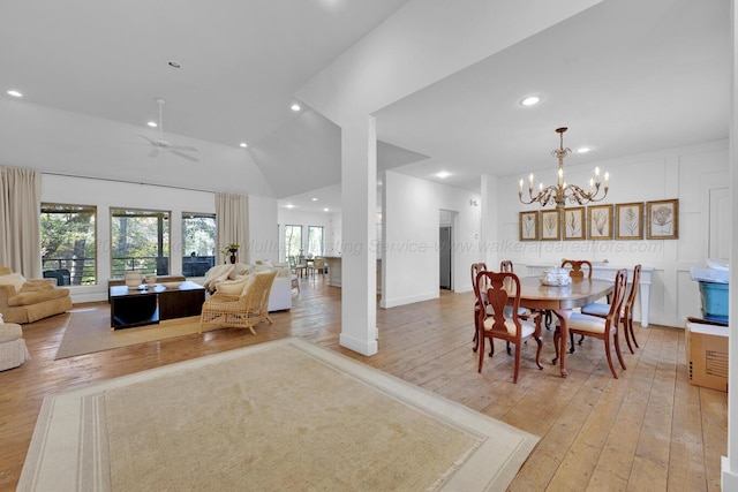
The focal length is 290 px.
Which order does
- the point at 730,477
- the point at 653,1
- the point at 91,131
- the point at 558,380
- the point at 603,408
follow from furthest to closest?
the point at 91,131
the point at 558,380
the point at 603,408
the point at 653,1
the point at 730,477

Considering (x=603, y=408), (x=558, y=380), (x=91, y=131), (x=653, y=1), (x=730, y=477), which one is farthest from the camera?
(x=91, y=131)

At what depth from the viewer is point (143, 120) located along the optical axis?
5102mm

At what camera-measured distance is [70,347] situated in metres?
3.37

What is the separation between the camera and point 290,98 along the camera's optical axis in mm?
4395

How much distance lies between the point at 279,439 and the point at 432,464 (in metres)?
0.90

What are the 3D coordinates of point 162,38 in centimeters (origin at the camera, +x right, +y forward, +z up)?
(-216, 307, 217)

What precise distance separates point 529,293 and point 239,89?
4.46 m

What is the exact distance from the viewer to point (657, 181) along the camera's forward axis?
4.28 metres

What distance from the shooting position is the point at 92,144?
5477mm

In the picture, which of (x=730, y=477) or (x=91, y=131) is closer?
(x=730, y=477)

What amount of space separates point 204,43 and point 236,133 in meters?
2.81

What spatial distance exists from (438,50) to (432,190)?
4164 millimetres

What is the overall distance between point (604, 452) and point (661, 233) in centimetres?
408

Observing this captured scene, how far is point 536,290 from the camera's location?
2.95 m

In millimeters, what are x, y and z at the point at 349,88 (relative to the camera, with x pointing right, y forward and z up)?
(-216, 3348, 1797)

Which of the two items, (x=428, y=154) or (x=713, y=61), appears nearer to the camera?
(x=713, y=61)

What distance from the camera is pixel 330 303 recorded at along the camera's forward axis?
19.5 ft

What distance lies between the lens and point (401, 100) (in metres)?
2.91

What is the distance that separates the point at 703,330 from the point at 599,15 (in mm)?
2602

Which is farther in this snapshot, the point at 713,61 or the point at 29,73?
the point at 29,73

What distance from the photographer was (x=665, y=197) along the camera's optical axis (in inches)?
166

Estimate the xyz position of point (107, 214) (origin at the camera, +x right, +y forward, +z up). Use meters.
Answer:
(-5.75, 6.48, 0.69)
